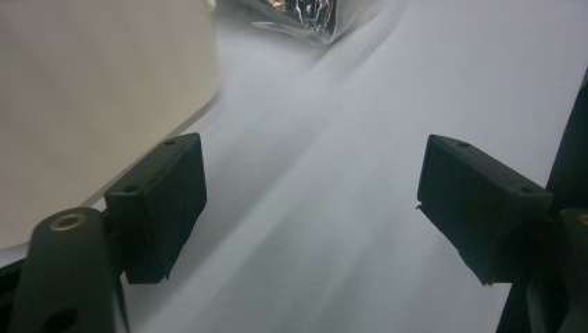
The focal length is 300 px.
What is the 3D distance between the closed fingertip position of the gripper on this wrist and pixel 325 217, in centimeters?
4.0

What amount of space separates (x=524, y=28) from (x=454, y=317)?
22.2 centimetres

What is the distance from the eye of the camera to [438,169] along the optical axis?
96 mm

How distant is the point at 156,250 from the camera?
0.07 m

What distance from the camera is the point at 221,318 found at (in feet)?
0.36

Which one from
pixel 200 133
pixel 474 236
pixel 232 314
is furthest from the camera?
pixel 200 133

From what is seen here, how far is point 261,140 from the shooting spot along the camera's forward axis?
0.16 meters

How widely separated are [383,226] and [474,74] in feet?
0.42

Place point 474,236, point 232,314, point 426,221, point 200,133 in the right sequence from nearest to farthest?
point 474,236, point 232,314, point 426,221, point 200,133

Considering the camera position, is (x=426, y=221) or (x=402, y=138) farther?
(x=402, y=138)

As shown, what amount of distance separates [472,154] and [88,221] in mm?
103

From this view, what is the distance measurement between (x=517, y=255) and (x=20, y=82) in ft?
0.46

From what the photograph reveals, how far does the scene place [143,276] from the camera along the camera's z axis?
0.250 ft

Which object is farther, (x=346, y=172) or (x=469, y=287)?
(x=346, y=172)

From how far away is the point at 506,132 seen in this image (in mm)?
165

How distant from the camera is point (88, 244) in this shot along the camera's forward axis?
0.06 m

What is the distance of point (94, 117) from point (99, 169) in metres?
0.03

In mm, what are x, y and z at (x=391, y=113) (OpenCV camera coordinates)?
(56, -31, 171)

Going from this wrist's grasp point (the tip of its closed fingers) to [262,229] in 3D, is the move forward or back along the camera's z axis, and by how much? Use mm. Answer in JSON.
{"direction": "forward", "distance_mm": 24}

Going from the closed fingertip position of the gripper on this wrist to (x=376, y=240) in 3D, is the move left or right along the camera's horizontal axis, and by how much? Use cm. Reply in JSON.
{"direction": "right", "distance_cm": 3.1}

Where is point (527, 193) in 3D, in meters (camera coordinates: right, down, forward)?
(0.055, 0.006, 0.071)

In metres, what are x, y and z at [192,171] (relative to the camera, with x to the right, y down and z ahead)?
(-0.033, 0.001, 0.097)

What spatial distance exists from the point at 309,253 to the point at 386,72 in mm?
127

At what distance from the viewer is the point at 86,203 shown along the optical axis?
12.7 centimetres

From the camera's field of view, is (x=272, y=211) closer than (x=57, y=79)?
No

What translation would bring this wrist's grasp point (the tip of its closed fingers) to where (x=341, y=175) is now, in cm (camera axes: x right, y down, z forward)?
(1.9, 0.9, 4.0)

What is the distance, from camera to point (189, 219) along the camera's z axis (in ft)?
0.31
